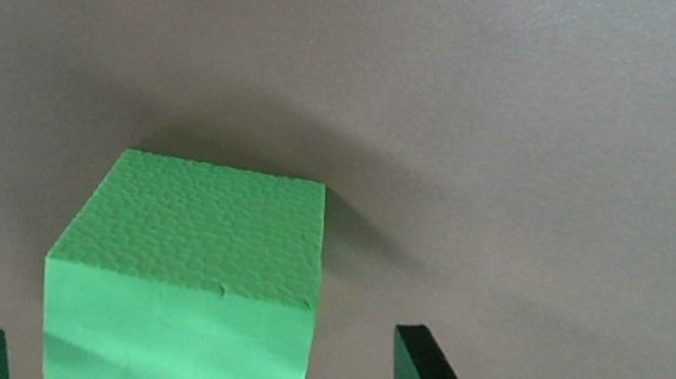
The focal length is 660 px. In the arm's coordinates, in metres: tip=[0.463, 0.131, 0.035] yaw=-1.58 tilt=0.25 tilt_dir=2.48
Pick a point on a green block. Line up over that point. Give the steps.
Green block: at (187, 344)
Where the gripper would land: (201, 339)
Gap right in the picture ≈ 0.001 m
Gap up in the picture ≈ 0.015 m
Picture right, in the arm's axes = (cos(yaw), sin(yaw)) = (cos(-1.58), sin(-1.58)) = (-0.009, -1.000)
Picture up, in the arm's axes = (-sin(yaw), cos(yaw)) = (1.000, -0.009)
Move = gap right × picture right + gap up × picture up = 0.001 × (-0.009, -1.000) + 0.015 × (1.000, -0.009) = (0.015, -0.001) m
New position = tip + move = (0.463, 0.131) + (0.015, -0.001) = (0.478, 0.130) m
Length of the move = √(0.015² + (-0.001)²) = 0.015 m
Lined up to begin with (within 0.02 m)? 0.015 < 0.02, so yes
